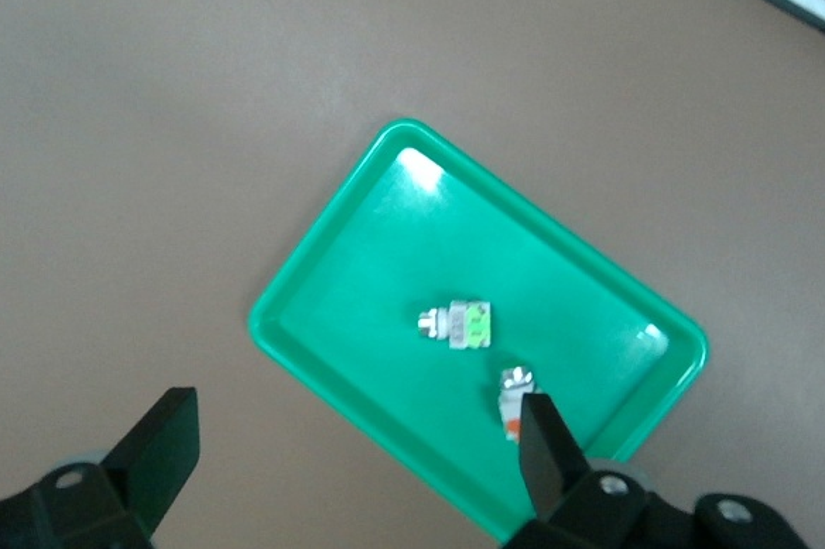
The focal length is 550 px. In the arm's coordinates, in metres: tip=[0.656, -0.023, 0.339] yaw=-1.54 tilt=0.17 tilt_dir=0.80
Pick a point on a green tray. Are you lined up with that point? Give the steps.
Green tray: pixel (423, 232)
Where the gripper would land: (429, 298)
Error right in the picture ≈ -0.005 m
Error up in the picture ≈ 0.060 m
Picture right, in the arm's axes = (cos(yaw), sin(yaw)) = (cos(-1.54), sin(-1.54)) = (0.031, -1.000)
Picture up, in the arm's axes = (-sin(yaw), cos(yaw)) = (1.000, 0.031)
Move = error right * picture right + error up * picture up = -0.005 * (0.031, -1.000) + 0.060 * (1.000, 0.031) = (0.060, 0.007) m
Goal = tip + move = (0.656, -0.023) + (0.060, 0.007) = (0.716, -0.016) m
Distance to move = sqrt(0.060^2 + 0.007^2) = 0.060 m
Lined up (within 0.02 m)? 0.060 >= 0.02, so no
